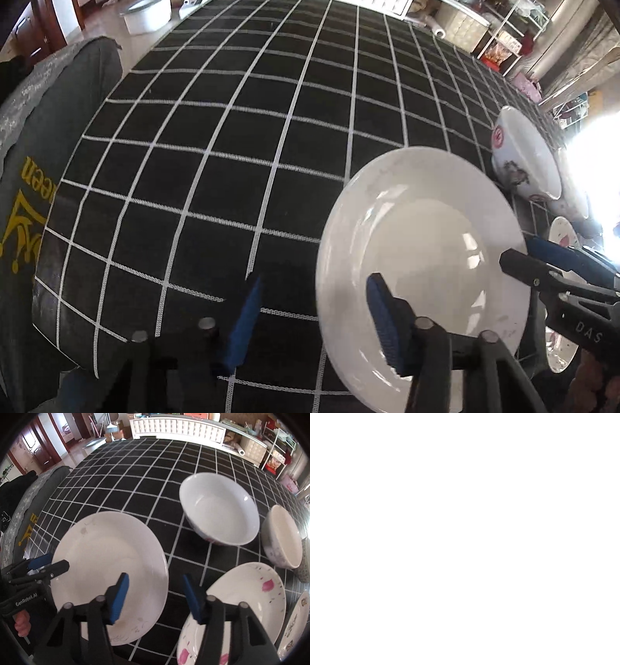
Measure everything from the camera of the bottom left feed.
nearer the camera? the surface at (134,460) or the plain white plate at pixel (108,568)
The plain white plate at pixel (108,568)
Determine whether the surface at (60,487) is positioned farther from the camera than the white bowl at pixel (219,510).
Yes
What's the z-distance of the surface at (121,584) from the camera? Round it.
Around 4 inches
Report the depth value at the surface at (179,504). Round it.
Around 7 inches
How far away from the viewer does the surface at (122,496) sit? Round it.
Around 8 inches
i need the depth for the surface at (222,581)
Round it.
Around 4 inches
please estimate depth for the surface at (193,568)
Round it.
Around 6 inches
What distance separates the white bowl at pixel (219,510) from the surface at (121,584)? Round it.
Around 6 inches
